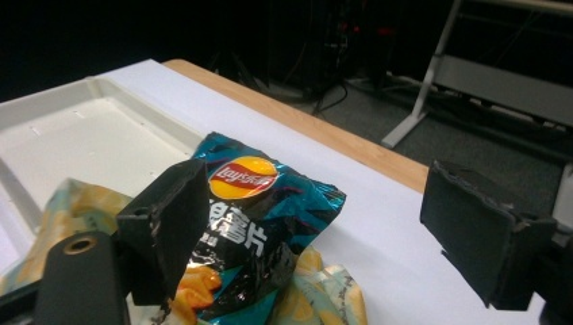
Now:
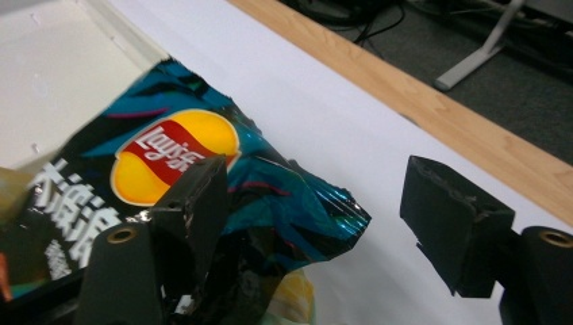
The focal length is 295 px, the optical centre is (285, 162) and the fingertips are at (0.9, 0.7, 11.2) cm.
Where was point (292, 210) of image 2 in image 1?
[306, 200]
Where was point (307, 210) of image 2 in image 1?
[314, 198]
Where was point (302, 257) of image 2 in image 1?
[313, 231]
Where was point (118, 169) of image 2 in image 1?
[213, 187]
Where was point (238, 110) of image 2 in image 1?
[267, 156]
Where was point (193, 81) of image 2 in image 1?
[233, 144]
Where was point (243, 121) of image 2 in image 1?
[273, 160]
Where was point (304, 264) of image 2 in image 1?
[314, 235]
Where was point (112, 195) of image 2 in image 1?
[217, 197]
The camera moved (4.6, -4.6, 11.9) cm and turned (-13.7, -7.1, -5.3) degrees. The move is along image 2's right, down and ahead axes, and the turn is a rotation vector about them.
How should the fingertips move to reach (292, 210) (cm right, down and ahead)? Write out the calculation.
Same point in image 1: (306, 200)
Lens distortion: small
Corrected for the turn = (306, 200) rotated by (13.7, 7.1, 5.3) degrees = (343, 133)
Disparity in y = 133 − 210 = -77 px
Pixels from centre = 133 − 162 = -29 px
Depth = (focal length × move down − pixels from centre × move ahead) / disparity = (295 × (-4.6) − (-29) × 11.9) / (-77) = (-1357 − (-345.1)) / (-77) = -1011.9 / (-77) = 13.1 cm
Right of the camera = (x − centre x) × depth / focal length = (292 − 285) × 13.1 / 295 = 0.3 cm
Down from the camera = (y − centre y) × depth / focal length = (210 − 162) × 13.1 / 295 = 2.1 cm
From the fingertips = (right, down, depth) − fingertips = (0.3, 2.1, 13.1) − (0.9, 0.7, 11.2) = (-0.6, 1.4, 1.9) cm
Between the fingers? no
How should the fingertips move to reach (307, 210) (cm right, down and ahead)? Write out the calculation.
Same point in image 1: (314, 198)
Lens distortion: small
Corrected for the turn = (314, 198) rotated by (13.7, 7.1, 5.3) degrees = (351, 131)
Disparity in y = 131 − 210 = -79 px
Pixels from centre = 131 − 162 = -31 px
Depth = (focal length × move down − pixels from centre × move ahead) / disparity = (295 × (-4.6) − (-31) × 11.9) / (-79) = (-1357 − (-368.9)) / (-79) = -988.1 / (-79) = 12.5 cm
Right of the camera = (x − centre x) × depth / focal length = (307 − 285) × 12.5 / 295 = 0.9 cm
Down from the camera = (y − centre y) × depth / focal length = (210 − 162) × 12.5 / 295 = 2.0 cm
From the fingertips = (right, down, depth) − fingertips = (0.9, 2.0, 12.5) − (0.9, 0.7, 11.2) = (0.0, 1.3, 1.3) cm
Between the fingers? maybe
